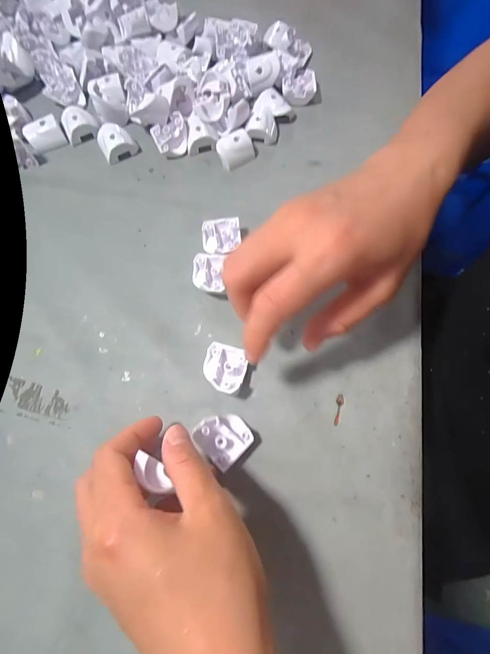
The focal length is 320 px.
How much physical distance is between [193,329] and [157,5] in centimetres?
36.2

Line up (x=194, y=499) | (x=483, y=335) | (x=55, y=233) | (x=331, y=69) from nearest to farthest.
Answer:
(x=194, y=499) < (x=483, y=335) < (x=55, y=233) < (x=331, y=69)

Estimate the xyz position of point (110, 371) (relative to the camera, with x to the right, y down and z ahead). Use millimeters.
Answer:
(-100, 33, 237)

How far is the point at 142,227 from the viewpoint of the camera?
0.901 ft

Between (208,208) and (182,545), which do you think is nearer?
(182,545)

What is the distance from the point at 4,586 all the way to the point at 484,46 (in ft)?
1.619

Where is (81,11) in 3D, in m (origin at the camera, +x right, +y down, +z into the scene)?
(-0.165, -0.317, 0.322)

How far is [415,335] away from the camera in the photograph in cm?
24.0

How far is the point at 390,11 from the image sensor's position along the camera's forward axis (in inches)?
13.67

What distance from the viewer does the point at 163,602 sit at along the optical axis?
0.408 ft

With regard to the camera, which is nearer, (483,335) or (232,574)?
(232,574)

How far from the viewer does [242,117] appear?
290 millimetres

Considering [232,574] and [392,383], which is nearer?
[232,574]

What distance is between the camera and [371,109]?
0.332 metres

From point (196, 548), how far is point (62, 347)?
0.177 meters

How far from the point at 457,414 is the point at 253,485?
0.484 feet

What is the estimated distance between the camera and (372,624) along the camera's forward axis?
19.1 centimetres

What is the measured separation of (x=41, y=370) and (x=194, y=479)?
6.05 inches

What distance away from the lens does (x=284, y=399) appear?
0.747 ft

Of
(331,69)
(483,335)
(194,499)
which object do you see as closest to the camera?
(194,499)

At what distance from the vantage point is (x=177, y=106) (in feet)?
0.984

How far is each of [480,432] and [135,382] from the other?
232 mm

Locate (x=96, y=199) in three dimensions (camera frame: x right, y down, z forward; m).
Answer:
(-0.132, -0.113, 0.285)
